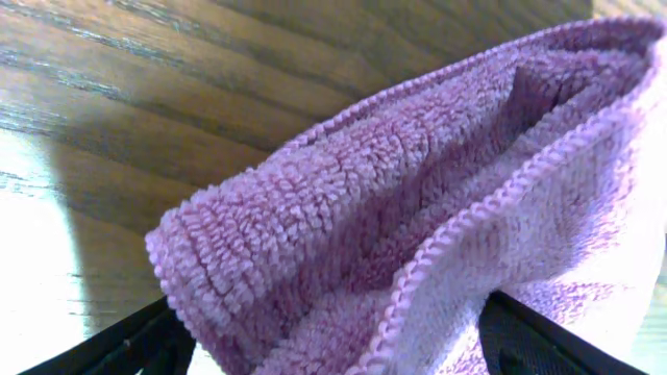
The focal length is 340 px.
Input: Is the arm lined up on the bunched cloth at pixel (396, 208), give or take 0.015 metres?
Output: Nope
